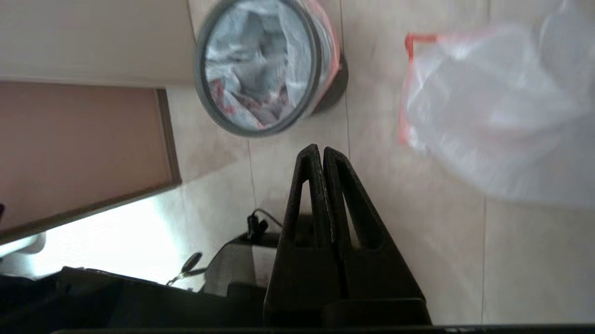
What's the camera depth reading for the point at (290,117)? No need to be exact.
20 inches
What's the spatial distance between the sack at (487,115) and the bin at (201,79)? No need to be exact.
20 inches
What depth would a depth sensor at the camera report for the point at (167,174)? No need to be exact.
39 inches
